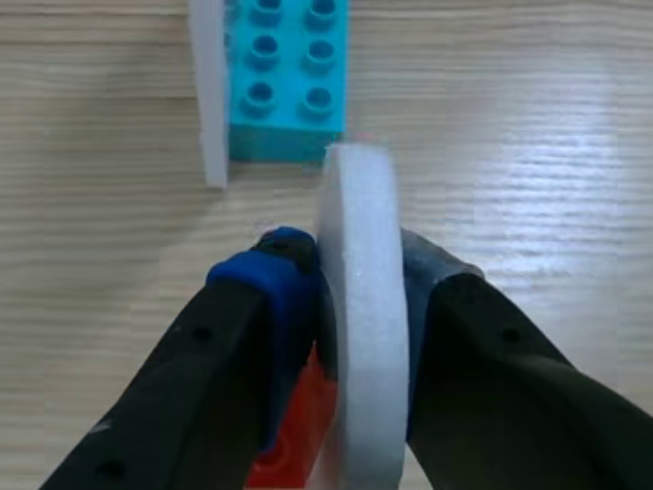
> Compared with the white card seen at column 362, row 381, is the point at column 646, row 210 closer to the camera?
A. Yes B. No
B
> What distance is the point at column 442, row 145 from the camera at?
A. 13 in B. 5 in C. 8 in D. 20 in
C
> Which one is closer up, the blue brick seen at column 290, row 58 or the point at column 630, row 485?
A. the point at column 630, row 485 B. the blue brick seen at column 290, row 58
A
> how about the point at column 256, row 15, is it farther than 18 in from the camera
A. No B. Yes
A
> Where along the depth axis is the point at column 95, row 353, counting from the camera?
A. 4 in B. 24 in C. 13 in D. 7 in
D
> How much distance separates the camera from the point at column 6, row 67?
A. 8 in B. 14 in
A
> does the point at column 612, row 340 exceed 5 in in distance from the camera
A. Yes B. No
A
> what is distance between the point at column 646, row 210 and the point at column 630, row 485
A. 6 in B. 4 in
A
